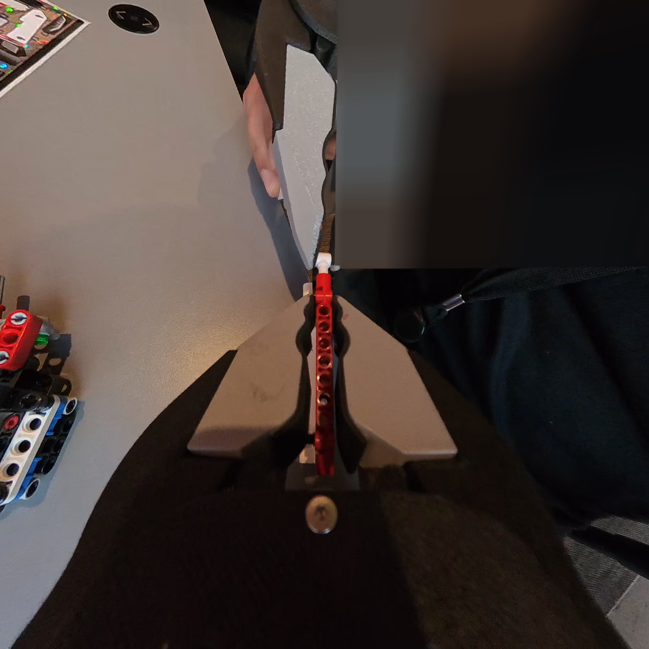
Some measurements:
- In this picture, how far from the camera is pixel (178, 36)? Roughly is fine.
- Roughly 23 cm
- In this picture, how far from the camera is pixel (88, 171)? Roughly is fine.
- Roughly 17 cm
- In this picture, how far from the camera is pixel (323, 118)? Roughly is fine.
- Roughly 13 cm
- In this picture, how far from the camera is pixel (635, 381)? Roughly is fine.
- Roughly 15 cm
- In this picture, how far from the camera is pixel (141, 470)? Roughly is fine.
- Roughly 6 cm
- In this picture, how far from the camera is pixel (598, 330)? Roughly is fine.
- Roughly 16 cm
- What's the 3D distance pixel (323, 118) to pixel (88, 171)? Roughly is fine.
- Roughly 15 cm
